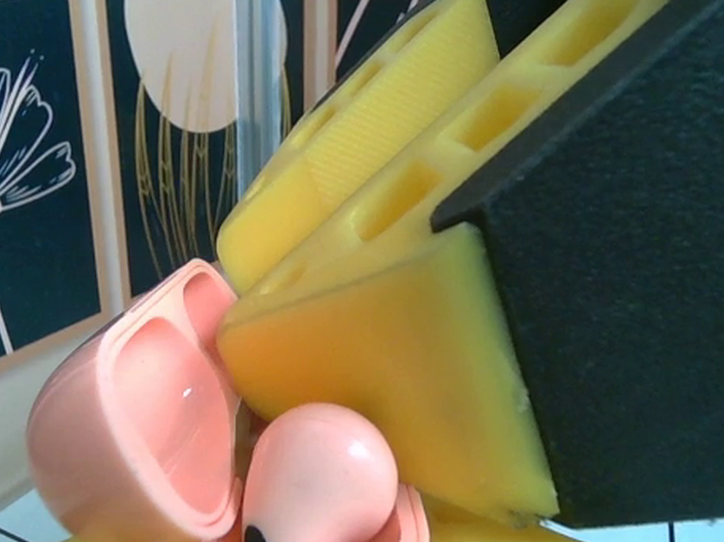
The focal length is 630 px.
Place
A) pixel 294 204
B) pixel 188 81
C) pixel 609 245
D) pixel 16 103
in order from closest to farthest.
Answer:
pixel 609 245 < pixel 294 204 < pixel 16 103 < pixel 188 81

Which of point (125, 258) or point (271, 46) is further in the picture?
point (271, 46)

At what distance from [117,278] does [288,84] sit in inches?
12.93

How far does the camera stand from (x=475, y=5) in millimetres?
106

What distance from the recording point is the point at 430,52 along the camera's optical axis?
0.106 metres

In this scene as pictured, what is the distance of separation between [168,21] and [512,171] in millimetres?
682

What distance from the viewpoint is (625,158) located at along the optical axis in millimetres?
49

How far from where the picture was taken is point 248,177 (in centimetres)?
80.7

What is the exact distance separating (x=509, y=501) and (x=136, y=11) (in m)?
0.650

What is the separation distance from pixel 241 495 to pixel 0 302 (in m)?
0.529

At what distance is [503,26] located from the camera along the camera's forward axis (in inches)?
4.25

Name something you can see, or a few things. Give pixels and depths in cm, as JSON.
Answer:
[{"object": "pale pink earbud", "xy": [307, 495], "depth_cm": 5.7}]

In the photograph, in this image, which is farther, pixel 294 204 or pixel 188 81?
pixel 188 81

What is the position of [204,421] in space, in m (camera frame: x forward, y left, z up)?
(0.068, 0.018, -0.017)

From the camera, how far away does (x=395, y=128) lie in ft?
0.351

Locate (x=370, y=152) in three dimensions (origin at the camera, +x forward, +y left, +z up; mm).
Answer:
(107, -1, 20)

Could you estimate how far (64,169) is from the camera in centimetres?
54.7

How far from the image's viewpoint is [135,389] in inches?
2.42
